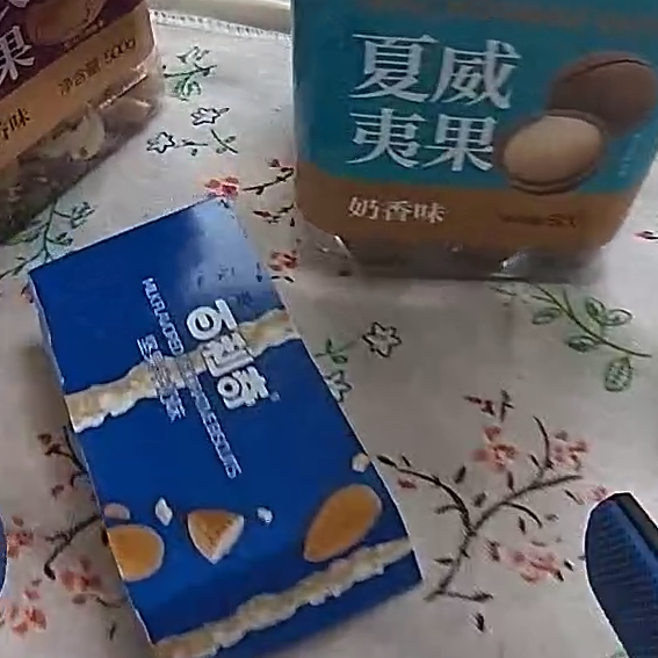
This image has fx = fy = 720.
To grasp the biscuit box @ (251,520), the gripper must open about 52 mm.
The distance between the lens and the biscuit box @ (251,520) is 134 mm.
